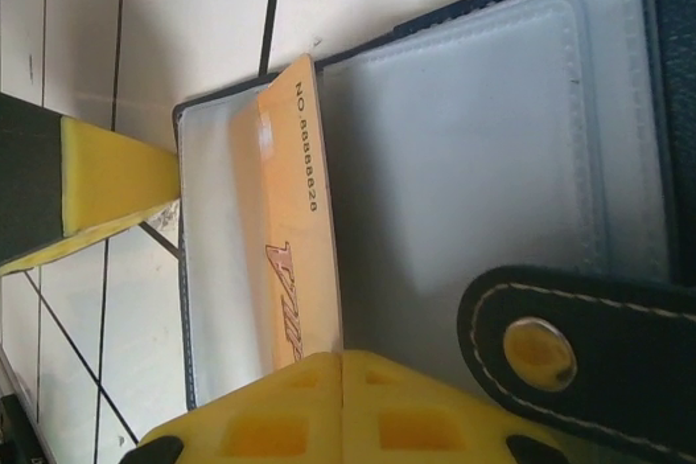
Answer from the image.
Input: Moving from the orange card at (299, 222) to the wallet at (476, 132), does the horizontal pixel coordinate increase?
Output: yes
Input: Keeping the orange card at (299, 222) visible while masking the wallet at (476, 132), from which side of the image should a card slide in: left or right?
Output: right
